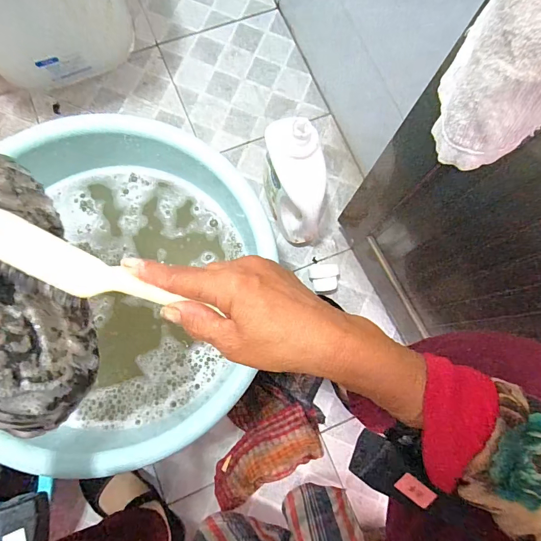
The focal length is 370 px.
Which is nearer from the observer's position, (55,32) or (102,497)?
(102,497)

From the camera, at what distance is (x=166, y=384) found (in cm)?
51.3

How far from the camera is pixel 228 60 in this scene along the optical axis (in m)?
0.867

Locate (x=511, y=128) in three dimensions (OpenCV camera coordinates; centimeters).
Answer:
(12.5, -7.3, 19.4)

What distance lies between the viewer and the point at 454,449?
203mm

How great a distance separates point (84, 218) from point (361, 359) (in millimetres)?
488

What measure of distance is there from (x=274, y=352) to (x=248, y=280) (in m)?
0.047

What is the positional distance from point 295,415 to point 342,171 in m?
0.509

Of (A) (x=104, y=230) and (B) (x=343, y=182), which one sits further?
(B) (x=343, y=182)

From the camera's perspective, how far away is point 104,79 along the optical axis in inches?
33.10

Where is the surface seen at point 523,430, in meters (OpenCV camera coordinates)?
(0.137, 0.087, 0.204)

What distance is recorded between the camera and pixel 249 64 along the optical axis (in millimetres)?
868

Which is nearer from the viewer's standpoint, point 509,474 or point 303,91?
point 509,474

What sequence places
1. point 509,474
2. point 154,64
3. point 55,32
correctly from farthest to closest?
point 154,64
point 55,32
point 509,474

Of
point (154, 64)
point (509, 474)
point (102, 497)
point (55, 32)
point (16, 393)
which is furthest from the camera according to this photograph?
point (154, 64)

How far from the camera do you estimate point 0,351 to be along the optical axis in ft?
0.814

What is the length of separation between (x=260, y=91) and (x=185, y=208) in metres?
0.437

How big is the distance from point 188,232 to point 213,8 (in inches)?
25.30

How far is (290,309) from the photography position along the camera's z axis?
23.2 cm

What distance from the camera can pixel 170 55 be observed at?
85.6 centimetres

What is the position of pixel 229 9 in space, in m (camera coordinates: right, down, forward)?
(-0.097, -0.621, 0.892)

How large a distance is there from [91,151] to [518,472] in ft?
1.891

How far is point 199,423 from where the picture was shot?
444mm
